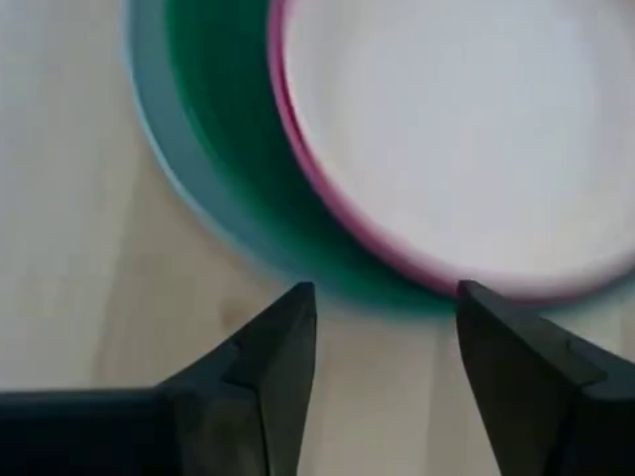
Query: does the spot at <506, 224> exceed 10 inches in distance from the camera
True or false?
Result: False
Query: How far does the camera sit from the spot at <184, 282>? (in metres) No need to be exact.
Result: Roughly 0.18 metres from the viewpoint.
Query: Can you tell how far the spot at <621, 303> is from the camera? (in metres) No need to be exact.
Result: The depth is 0.20 metres.
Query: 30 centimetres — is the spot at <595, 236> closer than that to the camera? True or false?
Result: True
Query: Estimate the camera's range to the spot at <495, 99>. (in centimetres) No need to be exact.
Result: The spot at <495, 99> sits about 18 centimetres away.
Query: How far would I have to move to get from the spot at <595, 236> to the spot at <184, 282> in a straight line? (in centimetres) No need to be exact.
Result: Straight line: 17 centimetres.
